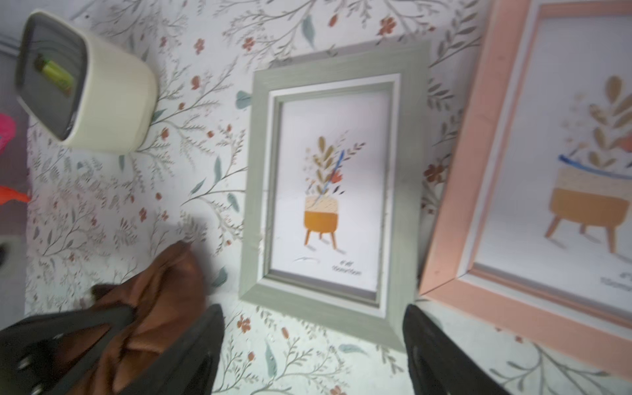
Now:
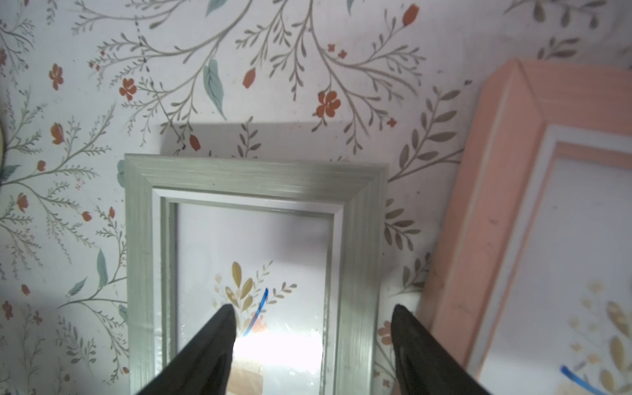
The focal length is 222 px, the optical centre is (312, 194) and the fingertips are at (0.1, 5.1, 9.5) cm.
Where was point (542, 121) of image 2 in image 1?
out of view
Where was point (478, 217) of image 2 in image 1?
[490, 58]
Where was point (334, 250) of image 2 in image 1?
[394, 109]
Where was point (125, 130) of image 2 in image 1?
[244, 71]
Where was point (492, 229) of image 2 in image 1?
[500, 63]
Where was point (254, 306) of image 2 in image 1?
[333, 164]
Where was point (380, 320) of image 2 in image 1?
[426, 164]
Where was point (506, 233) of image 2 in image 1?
[510, 65]
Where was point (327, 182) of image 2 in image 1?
[389, 59]
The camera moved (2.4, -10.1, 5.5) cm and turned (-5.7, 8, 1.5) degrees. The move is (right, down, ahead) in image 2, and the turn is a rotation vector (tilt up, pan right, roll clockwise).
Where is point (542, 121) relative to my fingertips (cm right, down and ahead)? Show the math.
Match in image 1: out of view, so can't triangulate
Depth by eye ≈ 8.1 cm
Right of the camera ≈ 8.5 cm
Down from the camera ≈ -2.5 cm
From the fingertips = (right, down, depth) − fingertips = (8.5, -2.5, 8.1) − (0.1, 5.1, 9.5) = (8.4, -7.6, -1.4) cm
Would closing now pinch that exact spot? no
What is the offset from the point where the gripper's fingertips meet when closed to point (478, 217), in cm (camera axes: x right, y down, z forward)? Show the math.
Match in image 1: (490, 58)
Lens distortion: small, but non-square pixels can throw off triangulation
Depth by eye ≈ 8.9 cm
Right of the camera = (x − centre x) × depth / focal length = (478 − 312) × 8.9 / 222 = 6.7 cm
Down from the camera = (y − centre y) × depth / focal length = (217 − 194) × 8.9 / 222 = 0.9 cm
From the fingertips = (right, down, depth) − fingertips = (6.7, 0.9, 8.9) − (0.1, 5.1, 9.5) = (6.6, -4.2, -0.6) cm
Would closing now pinch that exact spot? no
